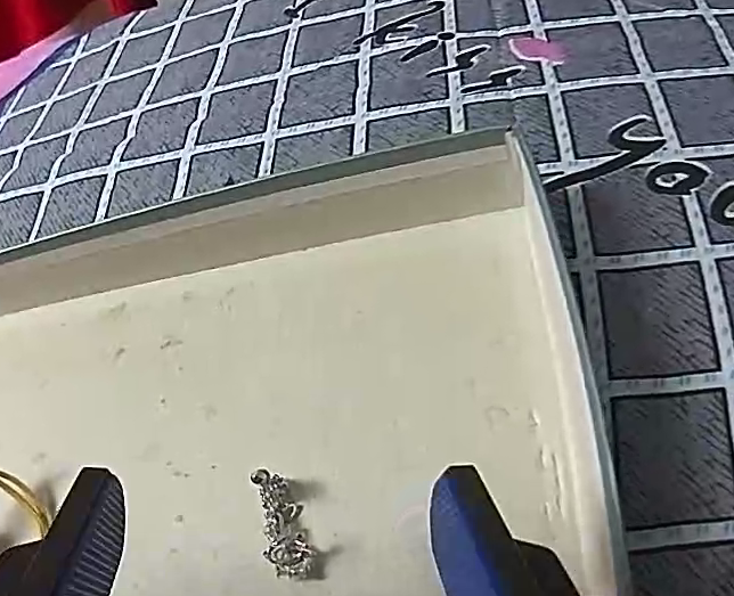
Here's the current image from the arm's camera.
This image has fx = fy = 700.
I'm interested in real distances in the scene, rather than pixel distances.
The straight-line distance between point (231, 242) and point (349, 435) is 3 inches.
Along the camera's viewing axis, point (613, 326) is 8 inches out.
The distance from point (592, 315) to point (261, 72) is 8 inches.
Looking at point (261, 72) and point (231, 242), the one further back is point (261, 72).
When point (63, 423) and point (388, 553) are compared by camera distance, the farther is point (63, 423).
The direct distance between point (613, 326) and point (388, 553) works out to 4 inches.
